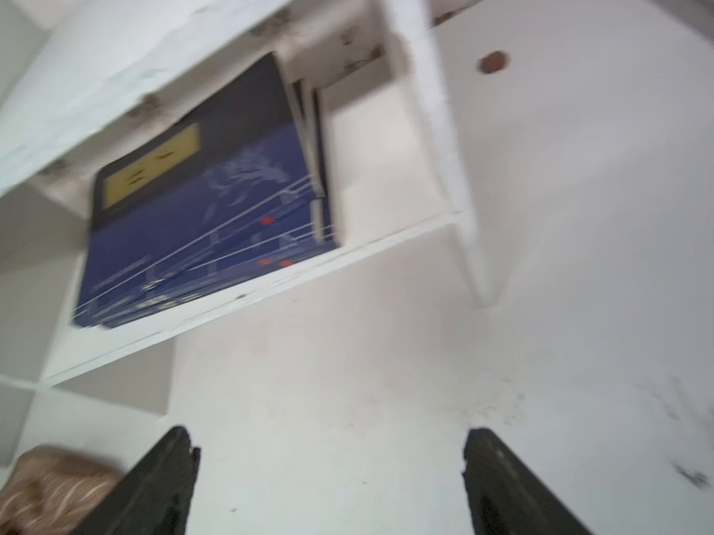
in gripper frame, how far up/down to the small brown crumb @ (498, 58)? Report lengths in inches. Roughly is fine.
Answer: up by 3 in
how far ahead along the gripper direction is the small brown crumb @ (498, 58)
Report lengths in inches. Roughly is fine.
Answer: 14 in
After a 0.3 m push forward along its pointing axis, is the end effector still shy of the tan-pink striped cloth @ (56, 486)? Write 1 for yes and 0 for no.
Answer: 0
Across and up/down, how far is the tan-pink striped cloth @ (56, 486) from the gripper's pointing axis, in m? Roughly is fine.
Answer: left by 0.24 m / down by 0.25 m
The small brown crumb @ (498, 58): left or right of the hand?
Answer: right
